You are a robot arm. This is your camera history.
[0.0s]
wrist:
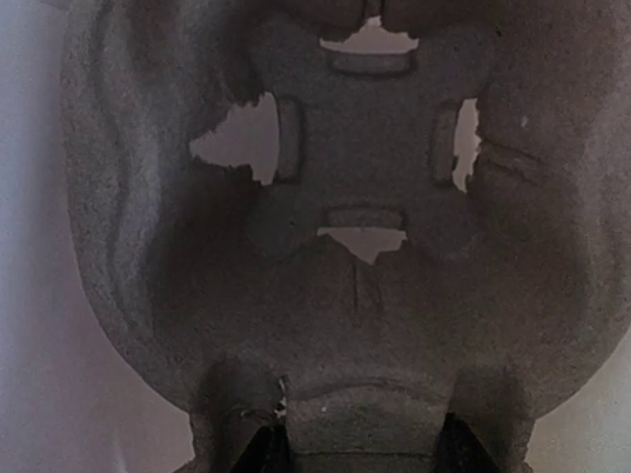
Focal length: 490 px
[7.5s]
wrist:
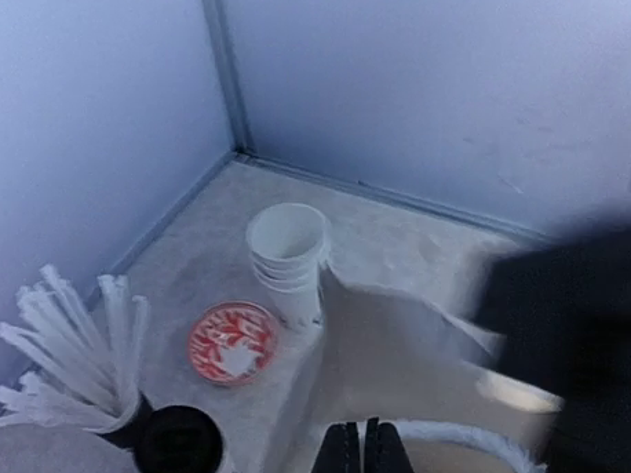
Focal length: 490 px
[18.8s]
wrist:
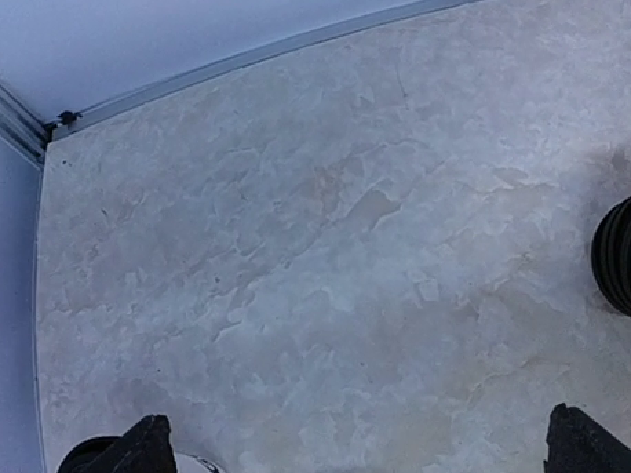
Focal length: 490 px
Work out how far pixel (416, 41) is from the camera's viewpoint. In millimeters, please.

433

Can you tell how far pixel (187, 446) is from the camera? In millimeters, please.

339

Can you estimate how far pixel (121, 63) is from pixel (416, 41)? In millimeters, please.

312

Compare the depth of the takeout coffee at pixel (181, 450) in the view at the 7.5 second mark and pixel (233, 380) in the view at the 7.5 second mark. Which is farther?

pixel (233, 380) in the view at the 7.5 second mark

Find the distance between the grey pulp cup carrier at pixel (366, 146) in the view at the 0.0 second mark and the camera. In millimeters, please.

106

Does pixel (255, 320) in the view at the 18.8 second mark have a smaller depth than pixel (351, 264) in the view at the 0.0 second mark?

No.

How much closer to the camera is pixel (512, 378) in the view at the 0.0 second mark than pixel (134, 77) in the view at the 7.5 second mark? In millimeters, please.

606

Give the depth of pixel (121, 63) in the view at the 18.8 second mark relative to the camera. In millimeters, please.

477

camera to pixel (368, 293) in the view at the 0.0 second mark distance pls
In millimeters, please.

99

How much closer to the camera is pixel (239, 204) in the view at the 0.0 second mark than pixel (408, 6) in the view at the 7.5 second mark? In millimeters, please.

501

